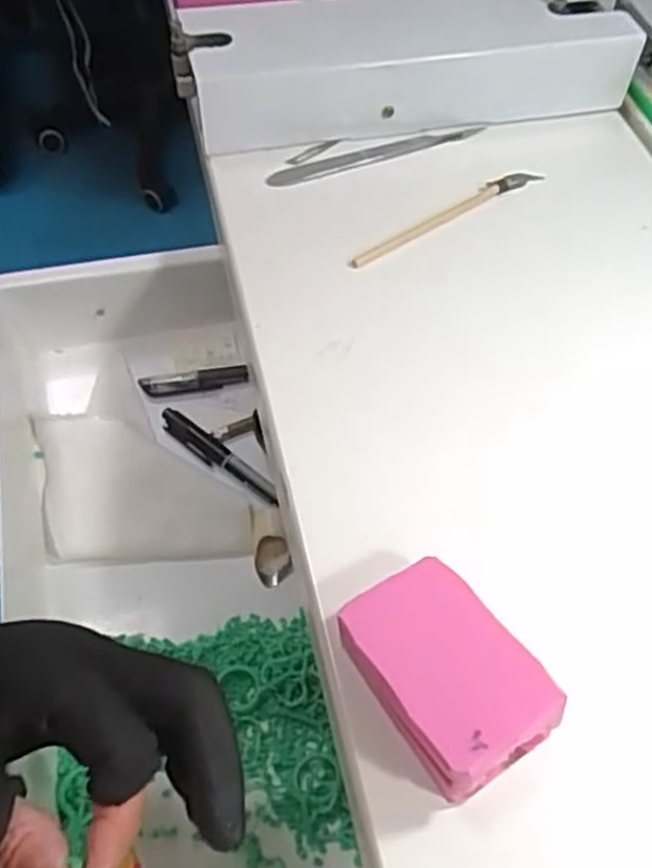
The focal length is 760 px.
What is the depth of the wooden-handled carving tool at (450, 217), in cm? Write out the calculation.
Opposite edges: (349, 262), (531, 173)
Physical size across the view: about 10.7 cm
Size in the image = sqrt((531 - 349)^2 + (262 - 173)^2) = 203 px
Depth = focal length * physical size / size in the image = 760 * 10.7 / 203 = 40.1 cm
